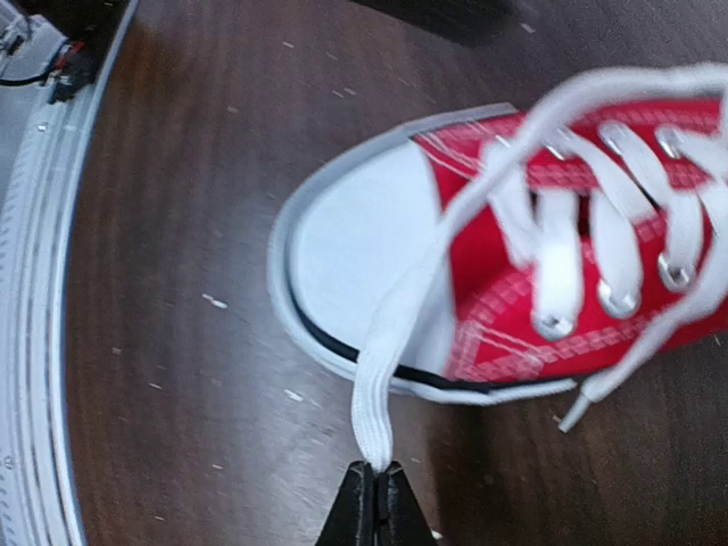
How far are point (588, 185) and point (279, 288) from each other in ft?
0.27

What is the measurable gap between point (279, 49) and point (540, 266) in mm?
183

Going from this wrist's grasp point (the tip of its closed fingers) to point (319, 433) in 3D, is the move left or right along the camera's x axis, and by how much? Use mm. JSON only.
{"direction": "left", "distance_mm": 20}

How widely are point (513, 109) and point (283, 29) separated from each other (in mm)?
140

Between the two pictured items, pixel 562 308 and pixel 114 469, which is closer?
pixel 562 308

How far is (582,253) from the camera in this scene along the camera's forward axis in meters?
0.08

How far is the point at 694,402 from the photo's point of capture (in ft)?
0.32

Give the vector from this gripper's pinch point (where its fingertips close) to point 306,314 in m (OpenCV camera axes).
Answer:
(-0.017, -0.044, 0.001)

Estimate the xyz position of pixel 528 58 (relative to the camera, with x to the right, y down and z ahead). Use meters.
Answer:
(0.072, -0.096, 0.147)

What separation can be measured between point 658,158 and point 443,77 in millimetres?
106

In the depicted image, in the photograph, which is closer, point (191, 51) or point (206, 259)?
point (206, 259)

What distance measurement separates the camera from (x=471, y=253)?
0.09 metres

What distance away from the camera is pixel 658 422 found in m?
0.10

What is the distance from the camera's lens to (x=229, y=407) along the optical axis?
141mm

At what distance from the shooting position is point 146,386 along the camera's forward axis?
15.3cm

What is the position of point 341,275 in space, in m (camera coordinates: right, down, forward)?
(-0.007, 0.001, 0.094)

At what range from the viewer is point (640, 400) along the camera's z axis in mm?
105

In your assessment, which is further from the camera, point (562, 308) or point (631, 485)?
point (631, 485)

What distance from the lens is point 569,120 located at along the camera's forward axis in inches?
3.52

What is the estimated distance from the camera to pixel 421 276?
8.9 cm

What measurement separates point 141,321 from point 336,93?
142mm

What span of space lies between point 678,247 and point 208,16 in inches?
11.62

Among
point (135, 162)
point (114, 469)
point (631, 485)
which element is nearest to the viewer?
point (631, 485)

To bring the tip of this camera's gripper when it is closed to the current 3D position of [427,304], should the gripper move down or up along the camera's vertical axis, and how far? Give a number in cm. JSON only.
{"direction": "up", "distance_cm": 4.7}

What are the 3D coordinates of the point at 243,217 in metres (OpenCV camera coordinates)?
(-0.055, -0.023, 0.161)

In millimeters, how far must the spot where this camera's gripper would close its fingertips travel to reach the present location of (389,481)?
15

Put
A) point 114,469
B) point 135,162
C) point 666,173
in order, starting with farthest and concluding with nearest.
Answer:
point 135,162
point 114,469
point 666,173
